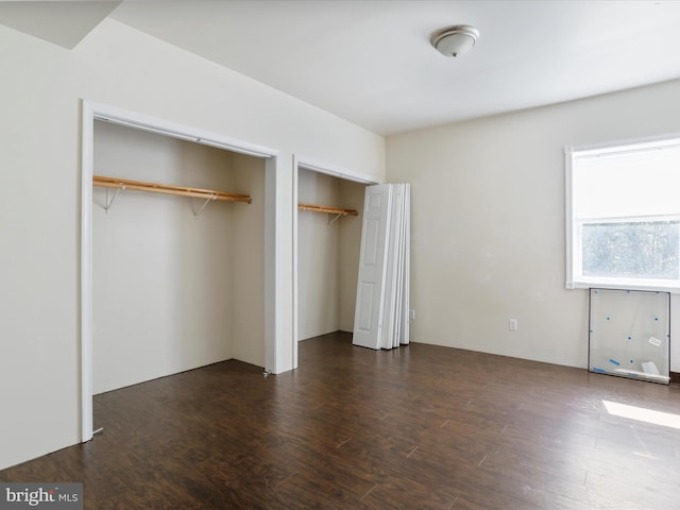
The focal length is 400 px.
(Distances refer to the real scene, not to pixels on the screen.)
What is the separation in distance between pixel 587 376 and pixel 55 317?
437 centimetres

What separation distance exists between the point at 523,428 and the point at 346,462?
1278 millimetres

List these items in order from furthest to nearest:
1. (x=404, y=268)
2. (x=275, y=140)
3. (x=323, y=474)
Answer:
(x=404, y=268) > (x=275, y=140) > (x=323, y=474)

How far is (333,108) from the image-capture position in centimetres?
429

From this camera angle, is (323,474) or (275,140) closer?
(323,474)

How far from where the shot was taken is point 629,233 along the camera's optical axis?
3883mm

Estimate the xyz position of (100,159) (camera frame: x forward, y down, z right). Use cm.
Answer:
(331, -80, -201)

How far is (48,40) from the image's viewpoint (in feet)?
7.63

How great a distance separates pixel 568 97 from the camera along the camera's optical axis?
154 inches

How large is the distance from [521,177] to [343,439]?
11.1 feet

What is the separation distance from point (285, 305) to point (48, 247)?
6.66ft

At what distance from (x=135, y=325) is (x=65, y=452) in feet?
4.40

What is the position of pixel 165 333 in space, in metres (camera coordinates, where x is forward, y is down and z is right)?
(3.77, 0.75, -1.67)

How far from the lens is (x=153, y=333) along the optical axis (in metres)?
3.68

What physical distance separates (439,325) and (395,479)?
3045mm

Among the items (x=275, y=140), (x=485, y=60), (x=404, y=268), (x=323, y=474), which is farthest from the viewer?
(x=404, y=268)

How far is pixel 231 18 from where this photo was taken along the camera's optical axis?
8.50 feet

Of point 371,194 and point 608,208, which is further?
point 371,194

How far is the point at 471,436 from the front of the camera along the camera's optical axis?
2.56m

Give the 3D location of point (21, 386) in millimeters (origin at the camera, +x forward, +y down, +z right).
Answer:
(2240, 744, -1804)

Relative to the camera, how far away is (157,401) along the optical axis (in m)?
3.14

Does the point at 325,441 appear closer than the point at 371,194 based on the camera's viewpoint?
Yes

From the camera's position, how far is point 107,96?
259cm
